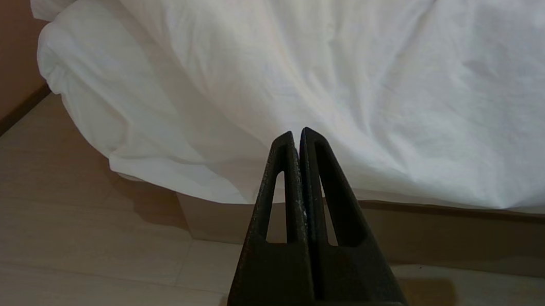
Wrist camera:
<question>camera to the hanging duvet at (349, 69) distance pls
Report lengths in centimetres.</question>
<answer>36.2 cm</answer>
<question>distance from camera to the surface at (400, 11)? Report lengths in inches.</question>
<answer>14.8 in</answer>
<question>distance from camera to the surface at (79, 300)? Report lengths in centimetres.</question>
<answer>76.8 cm</answer>
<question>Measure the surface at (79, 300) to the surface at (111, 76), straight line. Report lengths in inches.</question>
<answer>22.1 in</answer>
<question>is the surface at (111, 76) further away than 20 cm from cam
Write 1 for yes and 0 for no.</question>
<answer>1</answer>
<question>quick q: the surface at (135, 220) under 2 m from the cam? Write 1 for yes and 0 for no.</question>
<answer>1</answer>
